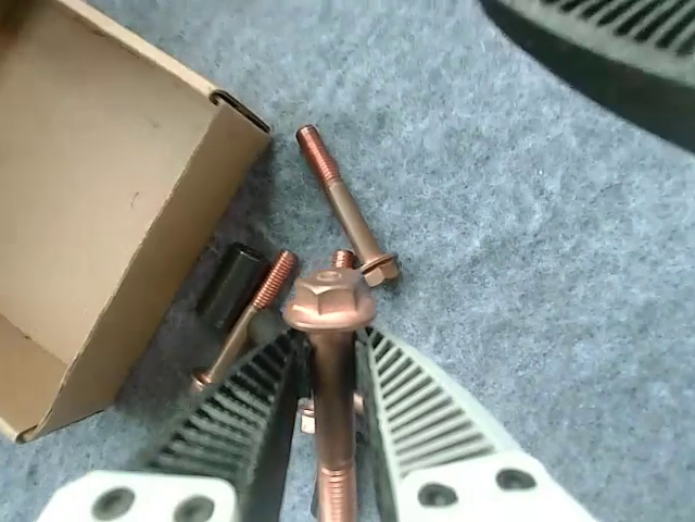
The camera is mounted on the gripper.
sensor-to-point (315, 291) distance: 12.1 cm
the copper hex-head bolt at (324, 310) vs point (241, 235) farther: point (241, 235)
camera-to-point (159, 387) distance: 23.0 cm
